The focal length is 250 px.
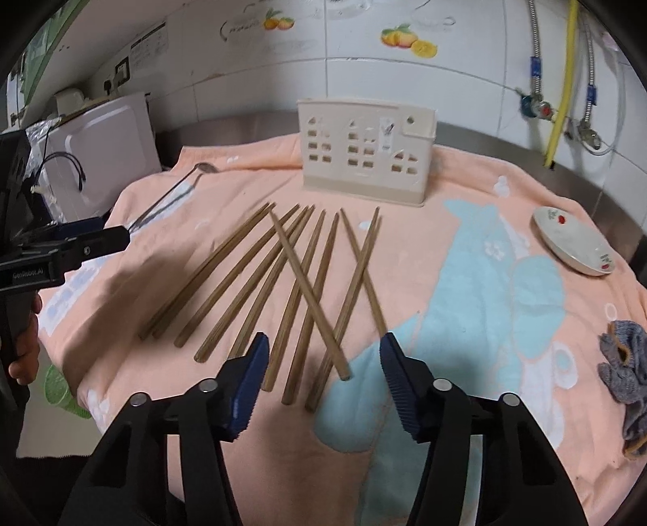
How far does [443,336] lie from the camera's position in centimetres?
17.9

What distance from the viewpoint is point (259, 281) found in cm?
23.2

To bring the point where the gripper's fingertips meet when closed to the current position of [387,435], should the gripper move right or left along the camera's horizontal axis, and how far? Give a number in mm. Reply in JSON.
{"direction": "right", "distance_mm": 40}

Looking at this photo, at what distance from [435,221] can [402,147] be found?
107 millimetres

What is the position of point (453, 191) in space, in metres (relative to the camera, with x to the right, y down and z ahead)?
(0.230, -0.149, 0.378)

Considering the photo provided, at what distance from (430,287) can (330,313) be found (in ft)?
0.325

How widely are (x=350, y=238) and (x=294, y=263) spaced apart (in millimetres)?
72

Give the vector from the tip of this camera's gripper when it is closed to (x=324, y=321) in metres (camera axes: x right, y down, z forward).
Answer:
(0.000, 0.000, 0.064)

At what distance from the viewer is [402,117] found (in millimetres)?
253

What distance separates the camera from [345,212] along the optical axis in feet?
1.053

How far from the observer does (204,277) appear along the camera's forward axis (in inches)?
9.27

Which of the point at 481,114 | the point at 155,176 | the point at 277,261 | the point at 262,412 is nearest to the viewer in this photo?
the point at 262,412

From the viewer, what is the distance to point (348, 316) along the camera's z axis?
198mm

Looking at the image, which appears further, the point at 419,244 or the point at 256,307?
the point at 419,244

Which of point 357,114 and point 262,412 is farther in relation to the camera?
point 357,114

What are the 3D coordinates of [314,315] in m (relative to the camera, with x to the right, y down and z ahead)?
(-0.006, 0.032, 0.198)

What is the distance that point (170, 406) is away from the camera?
6.6 cm

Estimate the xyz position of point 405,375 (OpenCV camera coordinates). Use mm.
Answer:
(30, 36, 81)

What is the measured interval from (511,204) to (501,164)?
0.076m

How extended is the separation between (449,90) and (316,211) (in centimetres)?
33.4

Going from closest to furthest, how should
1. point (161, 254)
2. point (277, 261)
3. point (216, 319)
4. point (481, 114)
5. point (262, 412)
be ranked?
point (262, 412) < point (216, 319) < point (277, 261) < point (161, 254) < point (481, 114)

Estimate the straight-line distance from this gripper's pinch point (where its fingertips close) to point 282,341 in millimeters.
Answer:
61

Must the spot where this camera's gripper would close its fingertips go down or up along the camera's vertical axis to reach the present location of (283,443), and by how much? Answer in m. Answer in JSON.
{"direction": "down", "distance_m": 0.067}

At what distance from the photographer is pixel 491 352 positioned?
6.39 inches

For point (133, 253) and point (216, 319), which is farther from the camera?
point (133, 253)

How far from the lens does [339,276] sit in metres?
0.234

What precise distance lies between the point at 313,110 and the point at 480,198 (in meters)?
0.318
